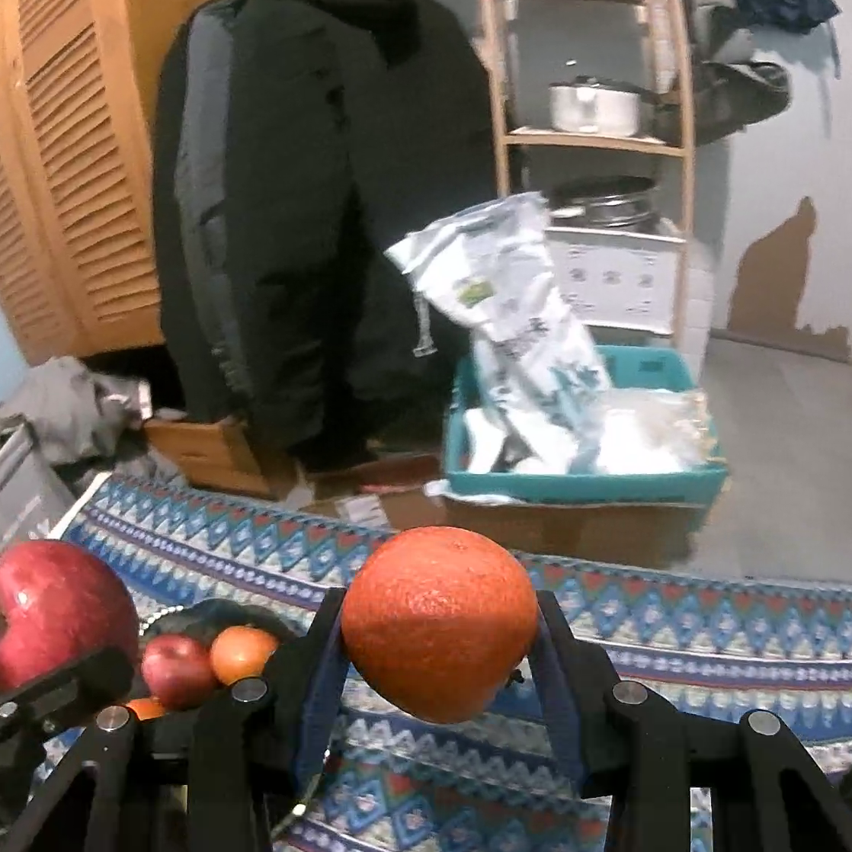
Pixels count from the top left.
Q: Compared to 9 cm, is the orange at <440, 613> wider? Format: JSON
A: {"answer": false}
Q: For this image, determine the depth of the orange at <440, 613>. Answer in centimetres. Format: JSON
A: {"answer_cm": 8.9}
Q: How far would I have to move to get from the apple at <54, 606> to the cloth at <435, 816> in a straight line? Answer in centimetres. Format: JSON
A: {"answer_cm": 27.4}
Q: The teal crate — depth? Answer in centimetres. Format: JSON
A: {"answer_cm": 67.6}
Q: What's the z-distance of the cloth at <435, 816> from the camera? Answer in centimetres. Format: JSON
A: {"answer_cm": 26.5}
